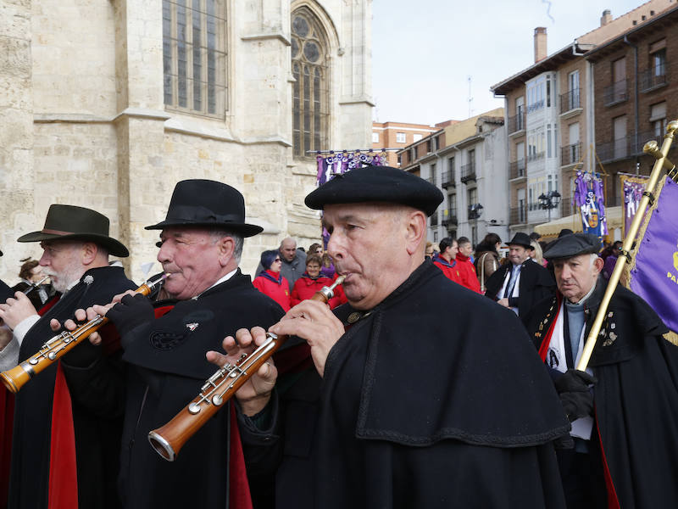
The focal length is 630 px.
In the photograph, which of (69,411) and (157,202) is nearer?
(69,411)

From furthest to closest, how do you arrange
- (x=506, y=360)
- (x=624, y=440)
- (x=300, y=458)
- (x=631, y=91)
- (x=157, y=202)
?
(x=631, y=91)
(x=157, y=202)
(x=624, y=440)
(x=300, y=458)
(x=506, y=360)

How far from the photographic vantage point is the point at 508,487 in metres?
1.64

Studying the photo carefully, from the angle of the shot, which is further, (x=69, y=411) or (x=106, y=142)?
(x=106, y=142)

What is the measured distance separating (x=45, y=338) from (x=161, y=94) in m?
12.1

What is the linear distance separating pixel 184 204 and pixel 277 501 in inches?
53.3

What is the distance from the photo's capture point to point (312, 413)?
6.88ft

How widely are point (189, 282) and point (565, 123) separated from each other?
1457 inches

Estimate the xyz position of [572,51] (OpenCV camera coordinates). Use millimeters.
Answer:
(13007, -11306, 34693)

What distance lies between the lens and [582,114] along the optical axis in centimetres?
3490

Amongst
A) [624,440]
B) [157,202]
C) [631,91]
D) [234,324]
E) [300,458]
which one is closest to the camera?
[300,458]

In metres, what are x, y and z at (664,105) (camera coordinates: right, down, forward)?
(15.62, -7.13, 29.75)

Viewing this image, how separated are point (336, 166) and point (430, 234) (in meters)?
39.0

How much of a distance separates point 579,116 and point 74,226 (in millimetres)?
35750

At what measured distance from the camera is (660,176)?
3799 millimetres

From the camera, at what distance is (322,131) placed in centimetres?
2222

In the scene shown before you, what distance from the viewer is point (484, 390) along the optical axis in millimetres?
1650

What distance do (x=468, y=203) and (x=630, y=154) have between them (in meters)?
16.1

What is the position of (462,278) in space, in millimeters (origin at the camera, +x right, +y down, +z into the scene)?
(1980, 388, 10041)

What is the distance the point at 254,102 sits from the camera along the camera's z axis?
17390 millimetres

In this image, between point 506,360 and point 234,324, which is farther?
point 234,324

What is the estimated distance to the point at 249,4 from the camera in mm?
17237

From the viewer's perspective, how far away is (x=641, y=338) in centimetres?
338
